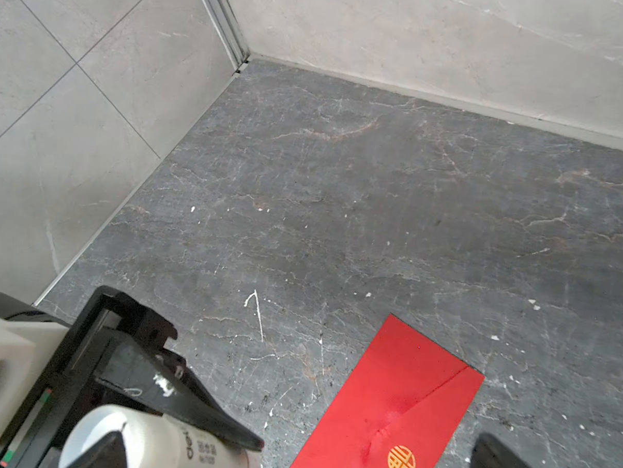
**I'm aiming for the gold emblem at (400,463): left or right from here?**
right

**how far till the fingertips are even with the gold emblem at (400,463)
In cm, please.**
14.9

